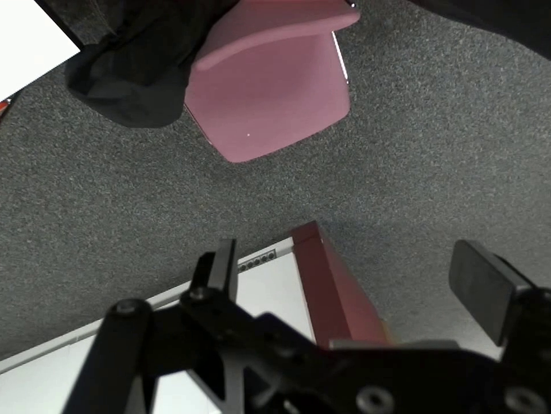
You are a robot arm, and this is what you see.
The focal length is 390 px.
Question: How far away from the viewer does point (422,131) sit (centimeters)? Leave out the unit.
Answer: 191

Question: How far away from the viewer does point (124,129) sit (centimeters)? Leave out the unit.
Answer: 162

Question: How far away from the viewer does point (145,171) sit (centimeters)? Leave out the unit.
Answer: 180

